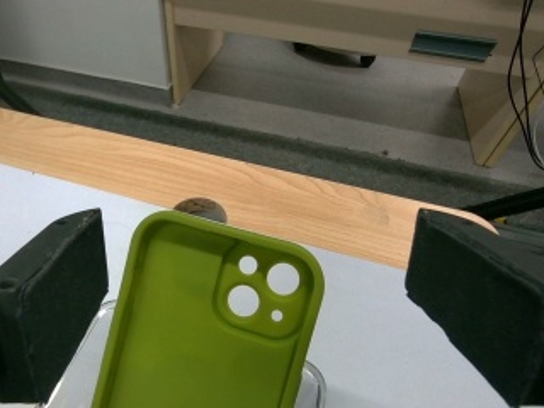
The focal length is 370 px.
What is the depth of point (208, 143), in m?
1.376
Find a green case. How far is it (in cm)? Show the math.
Pixel: (196, 354)
Opposite edges: (118, 305), (304, 351)
Span in pixels = sqrt((304 - 118)^2 + (351 - 305)^2) = 192 px
True span: about 7.3 cm
Distance from the camera = focal length * true span / span in pixels = 370 * 7.3 / 192 = 14.1 cm
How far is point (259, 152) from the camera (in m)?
1.343
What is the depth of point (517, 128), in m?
1.168
